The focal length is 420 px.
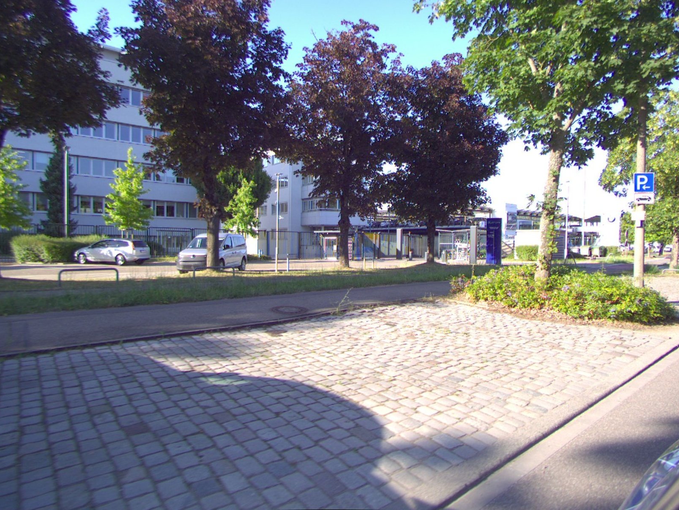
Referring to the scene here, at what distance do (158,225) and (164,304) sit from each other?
3930cm

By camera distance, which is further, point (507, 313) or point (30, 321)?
point (507, 313)

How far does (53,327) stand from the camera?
6265mm

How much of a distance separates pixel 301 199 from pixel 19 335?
179 ft

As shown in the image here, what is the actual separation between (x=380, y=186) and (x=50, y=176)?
28940mm

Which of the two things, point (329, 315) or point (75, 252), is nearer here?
point (329, 315)

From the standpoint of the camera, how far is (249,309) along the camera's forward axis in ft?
27.1

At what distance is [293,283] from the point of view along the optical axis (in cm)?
1201

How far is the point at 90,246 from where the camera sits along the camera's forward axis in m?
24.4

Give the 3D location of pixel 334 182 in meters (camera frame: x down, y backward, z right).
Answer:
(-3.16, -19.07, -0.25)

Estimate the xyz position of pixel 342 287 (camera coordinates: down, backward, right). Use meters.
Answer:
(0.91, -12.21, 0.08)

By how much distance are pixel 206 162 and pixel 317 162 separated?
509cm

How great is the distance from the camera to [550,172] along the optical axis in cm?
1006

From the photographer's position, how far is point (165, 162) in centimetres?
1551

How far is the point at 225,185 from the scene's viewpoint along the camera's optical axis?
4146 cm

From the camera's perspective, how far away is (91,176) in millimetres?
40651

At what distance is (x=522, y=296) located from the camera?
9438 mm

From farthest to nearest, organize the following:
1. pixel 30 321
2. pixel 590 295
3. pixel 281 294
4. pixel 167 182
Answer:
pixel 167 182 > pixel 281 294 > pixel 590 295 > pixel 30 321

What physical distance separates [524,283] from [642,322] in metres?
2.24

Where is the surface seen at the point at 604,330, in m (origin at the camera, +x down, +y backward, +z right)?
(1.26, -7.40, 4.59)

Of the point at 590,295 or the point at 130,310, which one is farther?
the point at 590,295

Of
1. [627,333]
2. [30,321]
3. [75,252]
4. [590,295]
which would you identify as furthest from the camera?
[75,252]

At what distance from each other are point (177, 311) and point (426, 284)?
780cm
